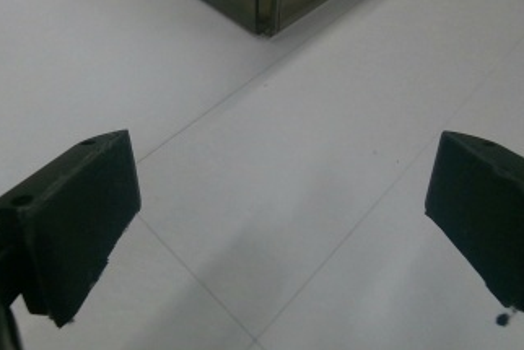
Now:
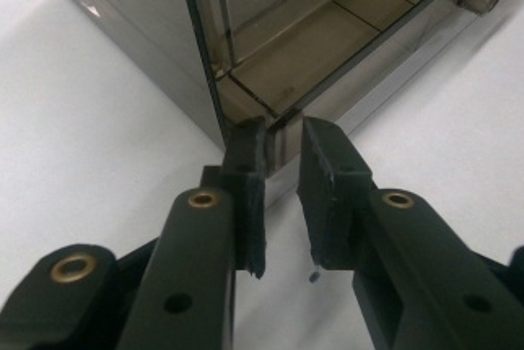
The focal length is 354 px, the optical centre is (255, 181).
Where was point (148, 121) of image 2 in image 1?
[202, 21]
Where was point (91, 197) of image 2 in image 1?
[171, 57]
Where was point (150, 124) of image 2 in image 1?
[203, 23]
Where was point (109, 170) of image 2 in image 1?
[180, 44]
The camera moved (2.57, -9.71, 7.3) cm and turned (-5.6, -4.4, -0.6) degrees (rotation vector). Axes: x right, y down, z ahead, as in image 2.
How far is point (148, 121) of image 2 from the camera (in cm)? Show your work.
In image 1: (202, 21)
Lens distortion: small
Corrected for the turn = (202, 21) rotated by (5.6, 4.4, 0.6) degrees = (229, -22)
Parallax in y = -22 - 121 = -143 px
Pixels from centre = -22 - 181 = -203 px
Depth = (focal length × move down - pixels from centre × move ahead) / parallax = (354 × (-9.71) - (-203) × 7.3) / (-143) = (-3437.34 - (-1481.9)) / (-143) = -1955.44 / (-143) = 13.7 cm
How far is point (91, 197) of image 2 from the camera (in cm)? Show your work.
In image 1: (171, 57)
Lens distortion: small
Corrected for the turn = (171, 57) rotated by (5.6, 4.4, 0.6) degrees = (198, 18)
Parallax in y = 18 - 197 = -179 px
Pixels from centre = 18 - 181 = -163 px
Depth = (focal length × move down - pixels from centre × move ahead) / parallax = (354 × (-9.71) - (-163) × 7.3) / (-179) = (-3437.34 - (-1189.9)) / (-179) = -2247.44 / (-179) = 12.6 cm
